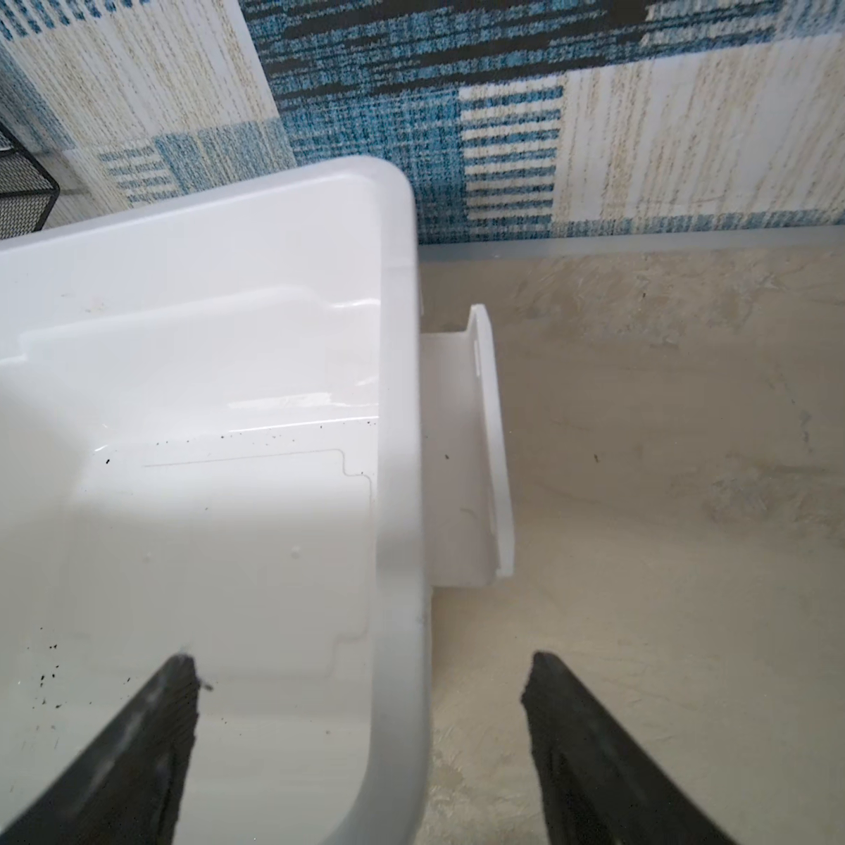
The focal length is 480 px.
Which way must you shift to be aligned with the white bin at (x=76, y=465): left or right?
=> Left
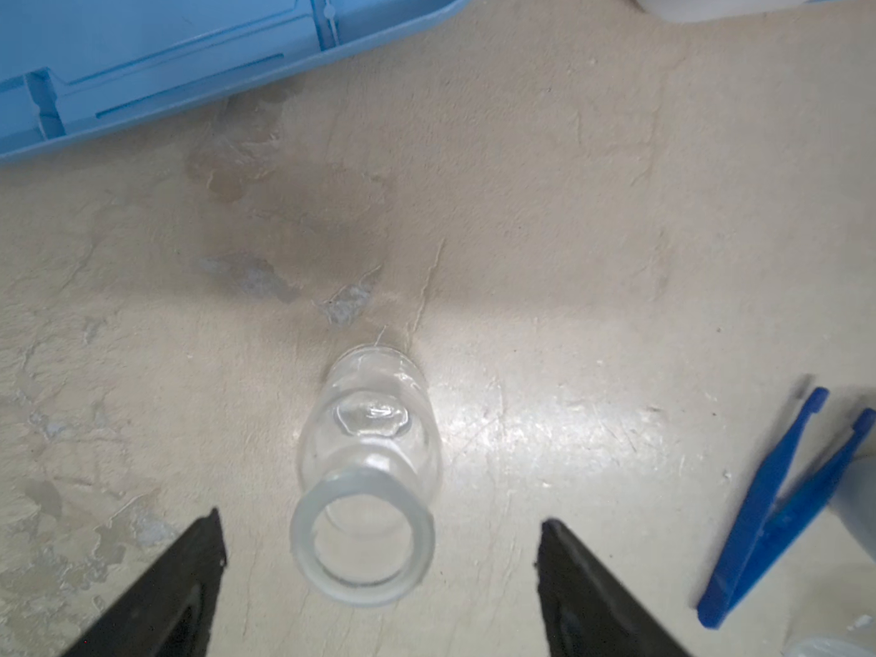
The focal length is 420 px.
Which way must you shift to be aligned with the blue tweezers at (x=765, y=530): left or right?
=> Right
